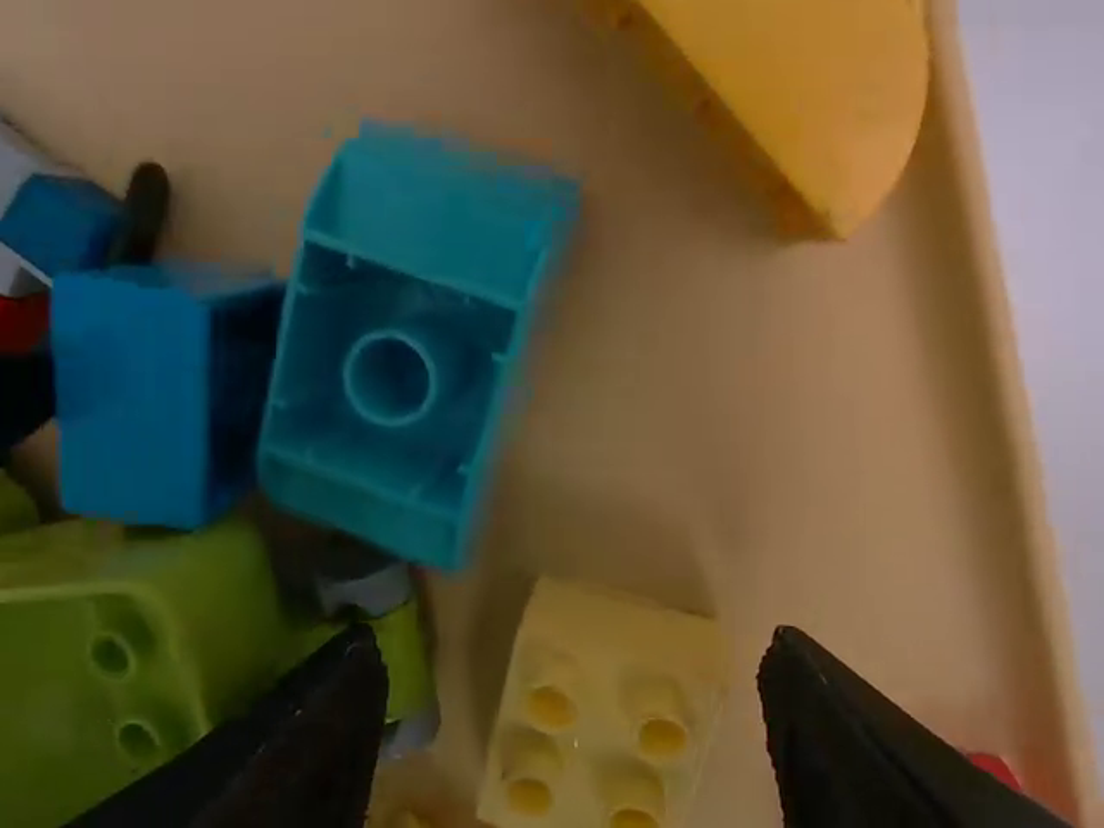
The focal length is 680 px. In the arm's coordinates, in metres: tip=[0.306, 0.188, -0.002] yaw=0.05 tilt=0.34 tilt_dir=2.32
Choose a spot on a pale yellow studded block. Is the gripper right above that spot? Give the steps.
Pale yellow studded block: at (595, 716)
Going straight down, the gripper lands at: (575, 652)
Offset right in the picture ≈ 0.003 m
Offset up in the picture ≈ -0.010 m
Picture right, in the arm's axes = (cos(yaw), sin(yaw)) = (cos(0.05), sin(0.05)) = (0.999, 0.050)
Picture up, in the arm's axes = (-sin(yaw), cos(yaw)) = (-0.050, 0.999)
Move = offset right × picture right + offset up × picture up = 0.003 × (0.999, 0.050) + (-0.010) × (-0.050, 0.999) = (0.003, -0.010) m
Target = tip + move = (0.306, 0.188) + (0.003, -0.010) = (0.309, 0.178) m
Length of the move = √(0.003² + (-0.010)²) = 0.010 m
Lined up (within 0.02 m)? 0.010 < 0.02, so yes
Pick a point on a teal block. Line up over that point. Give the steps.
Teal block: at (406, 337)
Going straight down, the gripper lands at: (575, 652)
Offset right in the picture ≈ -0.021 m
Offset up in the picture ≈ 0.046 m
Picture right, in the arm's axes = (cos(yaw), sin(yaw)) = (cos(0.05), sin(0.05)) = (0.999, 0.050)
Picture up, in the arm's axes = (-sin(yaw), cos(yaw)) = (-0.050, 0.999)
Move = offset right × picture right + offset up × picture up = -0.021 × (0.999, 0.050) + 0.046 × (-0.050, 0.999) = (-0.023, 0.045) m
Target = tip + move = (0.306, 0.188) + (-0.023, 0.045) = (0.283, 0.233) m
Length of the move = √((-0.023)² + 0.045²) = 0.051 m
Lined up already (within 0.02 m)? 0.051 ≥ 0.02, so no
